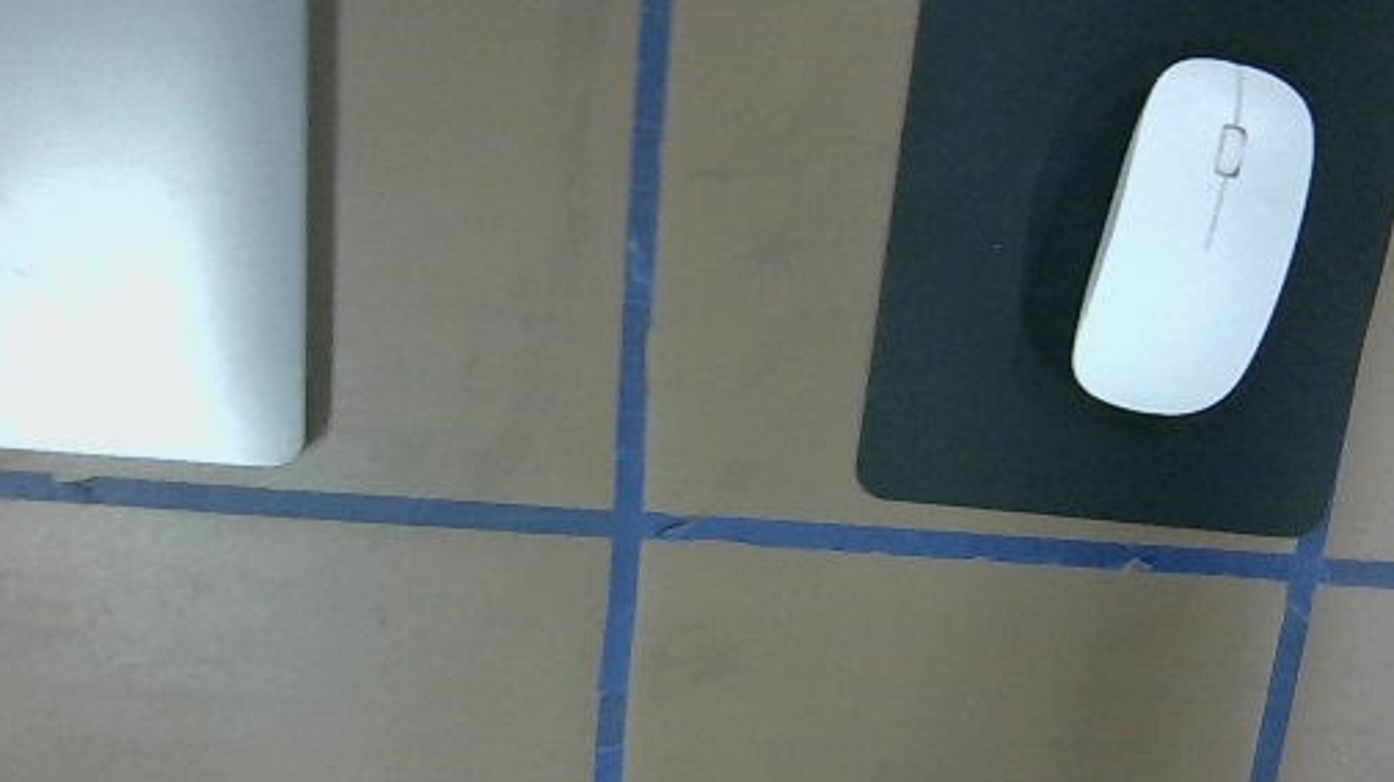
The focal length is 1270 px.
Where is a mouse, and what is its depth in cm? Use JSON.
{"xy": [1199, 271], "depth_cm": 39.7}
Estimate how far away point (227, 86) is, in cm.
38.9
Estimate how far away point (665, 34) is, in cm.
39.6
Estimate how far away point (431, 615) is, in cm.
43.8
